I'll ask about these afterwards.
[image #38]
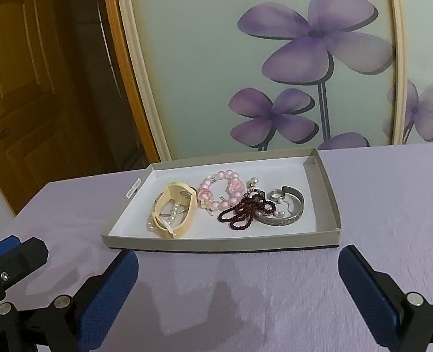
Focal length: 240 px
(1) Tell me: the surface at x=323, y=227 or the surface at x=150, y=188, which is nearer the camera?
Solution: surface at x=323, y=227
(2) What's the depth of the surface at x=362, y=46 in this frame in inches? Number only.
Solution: 21.5
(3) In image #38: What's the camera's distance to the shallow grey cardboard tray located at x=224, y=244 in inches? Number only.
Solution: 9.9
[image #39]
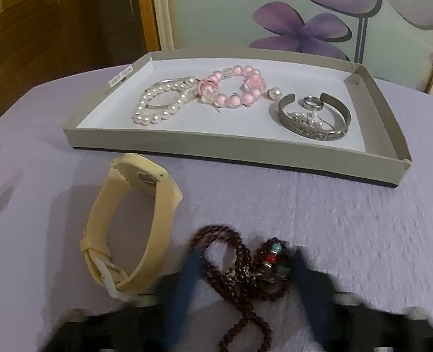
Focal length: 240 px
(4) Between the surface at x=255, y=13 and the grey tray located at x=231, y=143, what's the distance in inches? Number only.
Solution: 22.2
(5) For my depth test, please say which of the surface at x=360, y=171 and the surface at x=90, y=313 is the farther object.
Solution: surface at x=360, y=171
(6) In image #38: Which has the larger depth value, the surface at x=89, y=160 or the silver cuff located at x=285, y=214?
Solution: surface at x=89, y=160
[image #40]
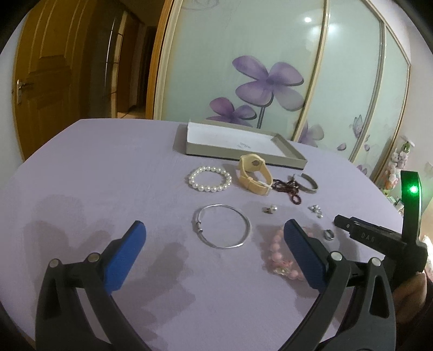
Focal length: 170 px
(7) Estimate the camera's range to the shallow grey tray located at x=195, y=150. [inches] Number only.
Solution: 12.8
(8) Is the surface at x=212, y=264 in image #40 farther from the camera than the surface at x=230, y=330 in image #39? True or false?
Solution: true
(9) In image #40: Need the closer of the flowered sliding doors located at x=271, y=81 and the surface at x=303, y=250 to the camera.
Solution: surface at x=303, y=250
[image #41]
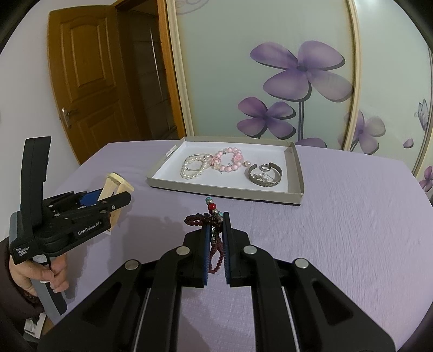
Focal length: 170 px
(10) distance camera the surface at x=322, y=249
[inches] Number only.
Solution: 7.3
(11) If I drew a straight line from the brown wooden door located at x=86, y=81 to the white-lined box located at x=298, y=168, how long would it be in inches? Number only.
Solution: 64.0
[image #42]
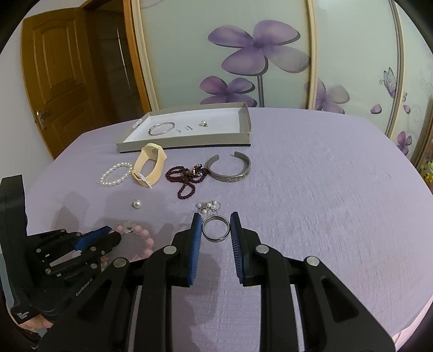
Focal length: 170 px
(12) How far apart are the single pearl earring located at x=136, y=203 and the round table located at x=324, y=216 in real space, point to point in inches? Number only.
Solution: 9.9
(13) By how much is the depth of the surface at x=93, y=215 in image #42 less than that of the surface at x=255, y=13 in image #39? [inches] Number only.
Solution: 12.6
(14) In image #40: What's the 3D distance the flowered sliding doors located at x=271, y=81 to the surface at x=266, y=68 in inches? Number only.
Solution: 3.0
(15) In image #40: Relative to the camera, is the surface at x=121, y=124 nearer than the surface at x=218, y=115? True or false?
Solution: true
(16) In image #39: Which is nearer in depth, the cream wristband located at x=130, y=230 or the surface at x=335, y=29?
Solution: cream wristband located at x=130, y=230
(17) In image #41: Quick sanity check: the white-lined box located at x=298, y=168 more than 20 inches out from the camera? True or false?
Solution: false
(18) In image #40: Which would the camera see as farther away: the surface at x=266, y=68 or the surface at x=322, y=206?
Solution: surface at x=266, y=68
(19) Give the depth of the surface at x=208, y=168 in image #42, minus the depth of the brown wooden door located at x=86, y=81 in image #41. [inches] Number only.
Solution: -26.9
